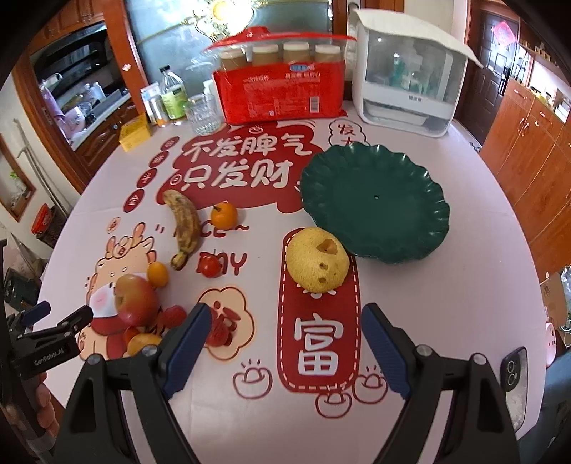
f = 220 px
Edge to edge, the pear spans 6.5 centimeters.
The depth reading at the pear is 21.1 centimeters.
